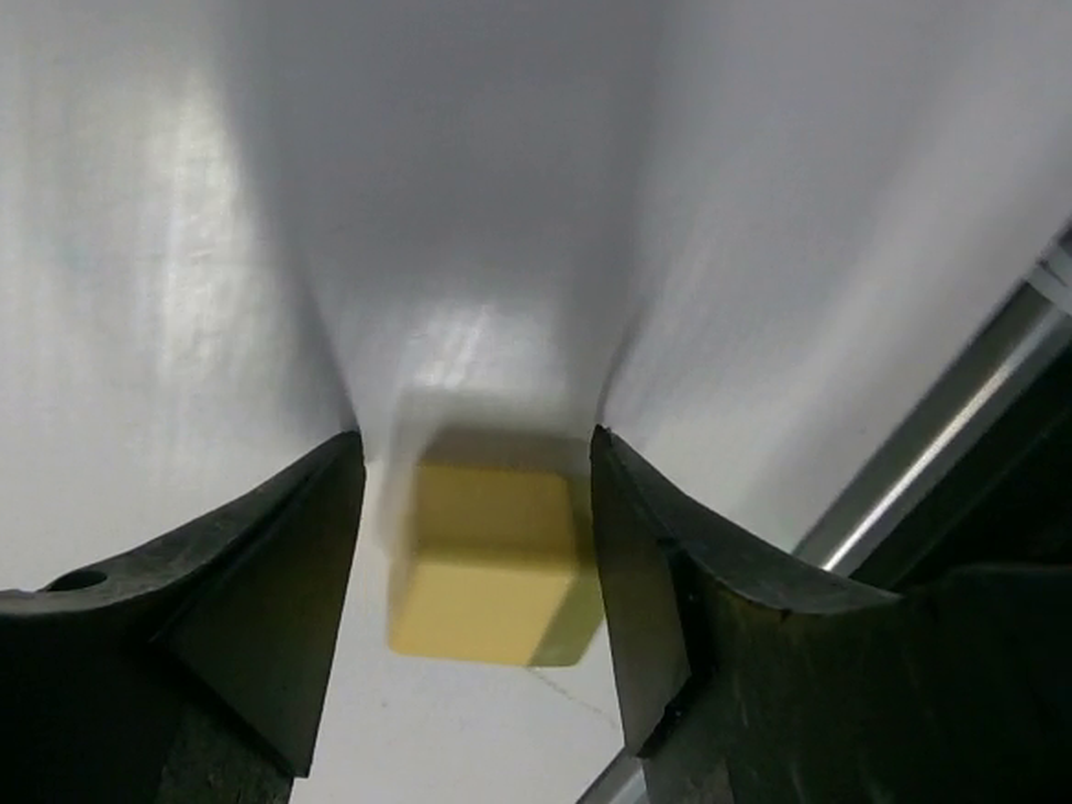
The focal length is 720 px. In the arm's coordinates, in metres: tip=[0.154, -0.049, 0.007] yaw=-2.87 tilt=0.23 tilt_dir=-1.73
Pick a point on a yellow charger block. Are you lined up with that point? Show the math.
Yellow charger block: pixel (494, 584)
Going straight down, the gripper lands at: (473, 440)
Error right in the picture ≈ 0.002 m
Error up in the picture ≈ -0.012 m
Picture right, in the arm's axes = (cos(yaw), sin(yaw)) = (cos(-2.87), sin(-2.87)) = (-0.963, -0.268)
Picture up, in the arm's axes = (-sin(yaw), cos(yaw)) = (0.268, -0.963)
Move = error right × picture right + error up × picture up = 0.002 × (-0.963, -0.268) + (-0.012) × (0.268, -0.963) = (-0.005, 0.011) m
Target = tip + move = (0.154, -0.049) + (-0.005, 0.011) = (0.149, -0.038) m
Length of the move = √((-0.005)² + 0.011²) = 0.012 m
Lined up (within 0.02 m)? 0.012 < 0.02, so yes
